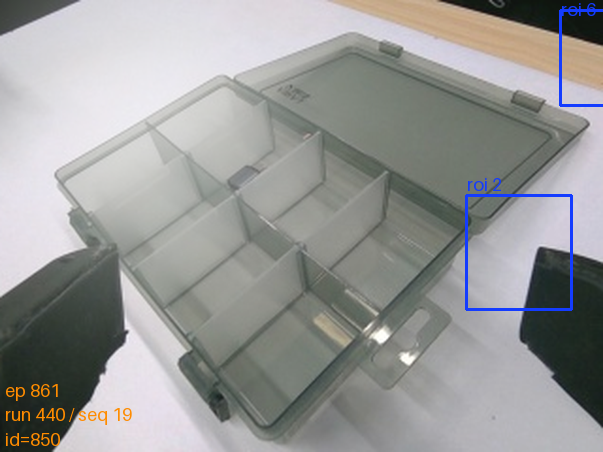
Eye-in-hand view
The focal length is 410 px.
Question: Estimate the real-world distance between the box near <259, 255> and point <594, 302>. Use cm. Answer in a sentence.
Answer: The actual distance between the box near <259, 255> and point <594, 302> is close to 18.0 centimetres.

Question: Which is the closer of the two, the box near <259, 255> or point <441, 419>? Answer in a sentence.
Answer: Between the box near <259, 255> and point <441, 419>, the lens is nearest to point <441, 419>.

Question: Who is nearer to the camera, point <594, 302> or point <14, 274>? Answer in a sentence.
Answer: Looking at point <594, 302> and point <14, 274>, what sits nearer the lens is point <594, 302>.

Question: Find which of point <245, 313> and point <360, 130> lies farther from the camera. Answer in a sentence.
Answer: Checking point <245, 313> against point <360, 130>, the farther from the camera turns out to be point <360, 130>.

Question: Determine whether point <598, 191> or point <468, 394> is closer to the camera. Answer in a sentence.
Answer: Comparing point <598, 191> and point <468, 394>, the smaller distance from the camera belongs to point <468, 394>.

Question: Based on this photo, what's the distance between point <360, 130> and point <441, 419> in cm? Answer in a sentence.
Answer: Measured in 3D, the distance from point <360, 130> to point <441, 419> is 18.9 centimetres.

